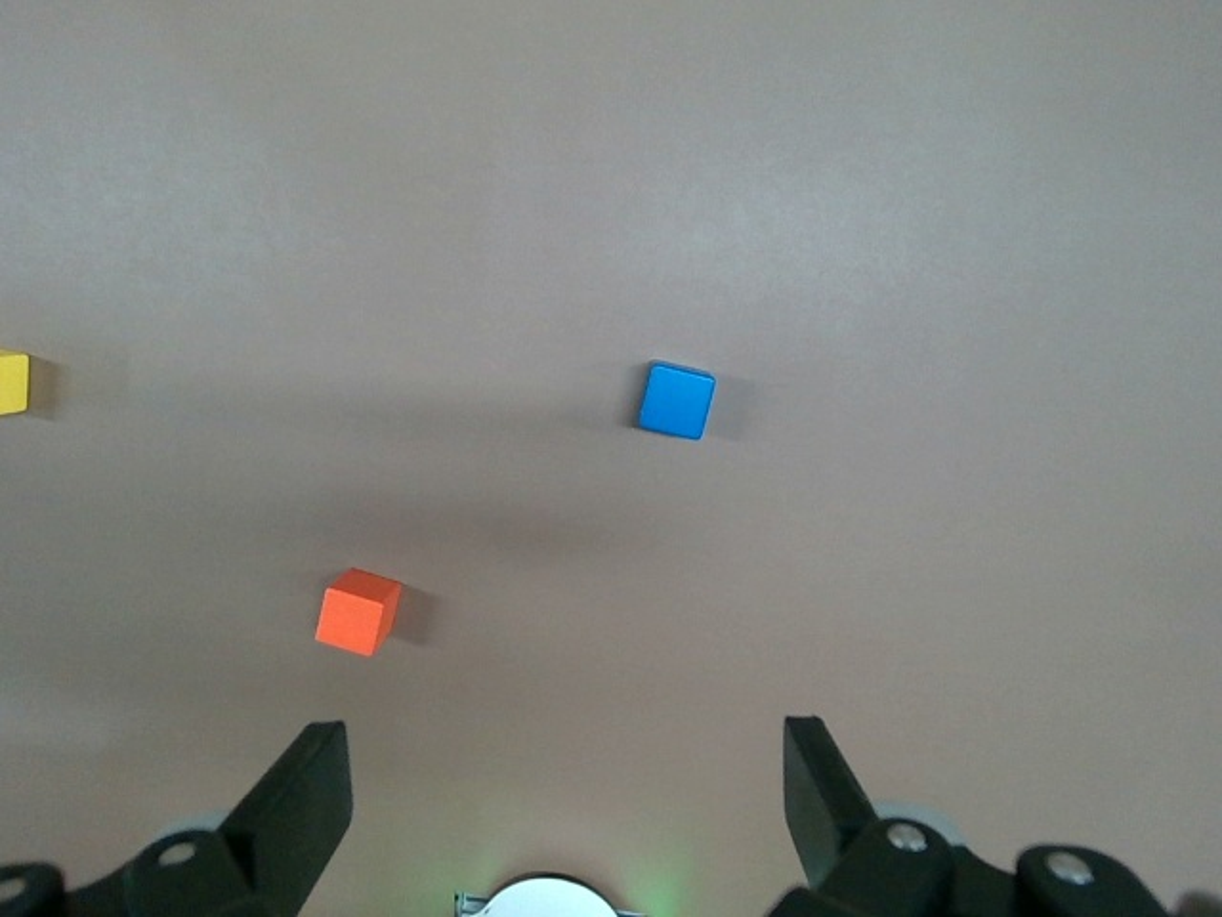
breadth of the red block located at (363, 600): 0.06 m
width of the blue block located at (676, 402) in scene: 0.05 m
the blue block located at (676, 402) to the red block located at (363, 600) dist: 0.30 m
